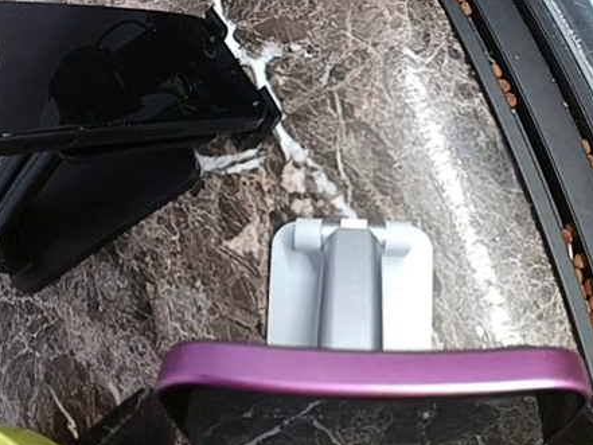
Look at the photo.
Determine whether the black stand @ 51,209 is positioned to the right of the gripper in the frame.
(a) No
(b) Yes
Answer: a
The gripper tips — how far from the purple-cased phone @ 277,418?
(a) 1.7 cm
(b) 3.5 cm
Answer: b
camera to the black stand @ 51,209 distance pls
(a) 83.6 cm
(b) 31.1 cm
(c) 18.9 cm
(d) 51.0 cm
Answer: c
